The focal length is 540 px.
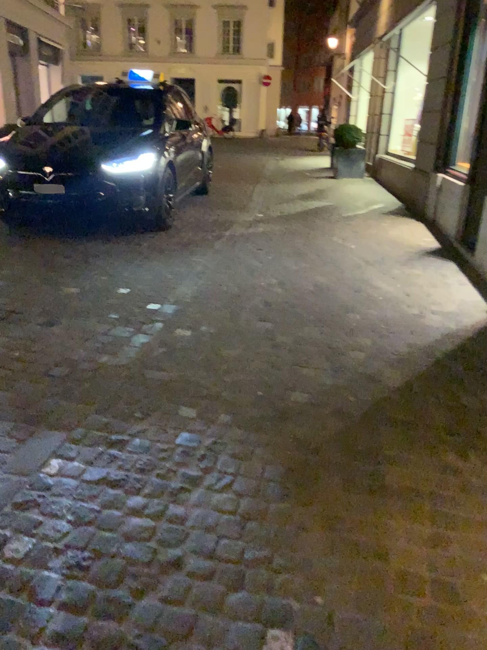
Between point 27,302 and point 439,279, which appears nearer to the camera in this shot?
point 27,302

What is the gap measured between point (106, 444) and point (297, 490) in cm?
84

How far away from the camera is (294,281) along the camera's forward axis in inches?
181

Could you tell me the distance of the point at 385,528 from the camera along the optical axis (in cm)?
189

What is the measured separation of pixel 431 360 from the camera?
318 cm

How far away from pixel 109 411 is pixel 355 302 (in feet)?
7.40

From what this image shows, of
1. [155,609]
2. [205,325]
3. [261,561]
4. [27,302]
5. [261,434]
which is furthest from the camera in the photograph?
[27,302]

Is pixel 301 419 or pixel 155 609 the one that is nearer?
pixel 155 609

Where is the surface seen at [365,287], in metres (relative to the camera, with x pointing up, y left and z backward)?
(0.26, -1.03, -4.49)

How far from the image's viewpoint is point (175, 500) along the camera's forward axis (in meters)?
2.01

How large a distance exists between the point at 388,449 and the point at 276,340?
1246 millimetres

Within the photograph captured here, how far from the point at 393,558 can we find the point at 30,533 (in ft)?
3.98

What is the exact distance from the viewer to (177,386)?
2.82 metres

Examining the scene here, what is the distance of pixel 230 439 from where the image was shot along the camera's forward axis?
94.1 inches

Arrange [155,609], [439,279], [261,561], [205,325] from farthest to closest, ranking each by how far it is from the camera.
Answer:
[439,279]
[205,325]
[261,561]
[155,609]

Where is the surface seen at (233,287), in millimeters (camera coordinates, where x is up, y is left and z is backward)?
(253, 75, -4398)

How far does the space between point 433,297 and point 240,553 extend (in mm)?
3082

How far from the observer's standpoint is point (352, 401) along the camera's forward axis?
8.98 ft

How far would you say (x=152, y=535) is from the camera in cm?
183

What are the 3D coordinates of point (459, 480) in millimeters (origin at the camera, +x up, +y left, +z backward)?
(-647, -866, -2148)

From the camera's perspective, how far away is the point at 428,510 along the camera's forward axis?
1.98 m

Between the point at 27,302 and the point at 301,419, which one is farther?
the point at 27,302

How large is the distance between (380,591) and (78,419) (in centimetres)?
150
